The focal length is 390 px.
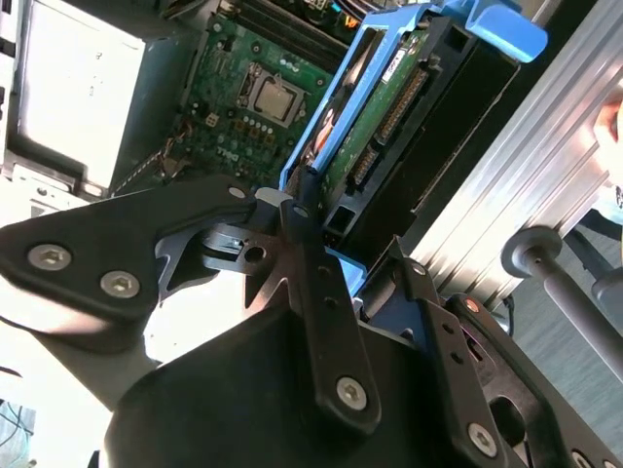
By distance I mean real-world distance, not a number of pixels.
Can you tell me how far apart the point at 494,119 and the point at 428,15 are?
0.188 m

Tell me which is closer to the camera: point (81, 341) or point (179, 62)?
point (81, 341)

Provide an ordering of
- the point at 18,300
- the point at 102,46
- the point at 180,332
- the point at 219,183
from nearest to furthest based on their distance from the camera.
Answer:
the point at 18,300, the point at 219,183, the point at 102,46, the point at 180,332

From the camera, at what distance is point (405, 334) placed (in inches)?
4.03

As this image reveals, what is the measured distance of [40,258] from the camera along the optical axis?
6.6cm

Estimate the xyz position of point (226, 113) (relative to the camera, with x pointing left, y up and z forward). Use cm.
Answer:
(9.4, 13.3, 43.2)

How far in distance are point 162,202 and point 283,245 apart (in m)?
0.034

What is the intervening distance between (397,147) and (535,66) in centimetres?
21.0

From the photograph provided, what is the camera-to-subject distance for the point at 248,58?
0.405 metres

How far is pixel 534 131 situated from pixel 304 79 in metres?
0.279

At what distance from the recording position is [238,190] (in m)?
0.114

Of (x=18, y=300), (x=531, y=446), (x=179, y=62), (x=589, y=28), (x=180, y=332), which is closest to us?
(x=18, y=300)

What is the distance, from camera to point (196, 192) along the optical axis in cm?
10.3

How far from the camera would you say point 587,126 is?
44.9cm

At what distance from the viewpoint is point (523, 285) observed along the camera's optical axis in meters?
1.611

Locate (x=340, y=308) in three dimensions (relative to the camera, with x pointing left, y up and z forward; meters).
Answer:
(-0.006, -0.017, 0.084)

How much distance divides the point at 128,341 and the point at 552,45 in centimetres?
30.2

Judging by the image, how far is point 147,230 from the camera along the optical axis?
83 mm

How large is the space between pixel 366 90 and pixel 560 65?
396 millimetres

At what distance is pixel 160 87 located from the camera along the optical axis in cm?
34.5

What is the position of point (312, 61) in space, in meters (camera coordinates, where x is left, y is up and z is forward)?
(-0.003, 0.177, 0.401)

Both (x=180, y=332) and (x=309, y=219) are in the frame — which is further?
(x=180, y=332)

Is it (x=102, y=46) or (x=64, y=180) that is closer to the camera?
(x=102, y=46)
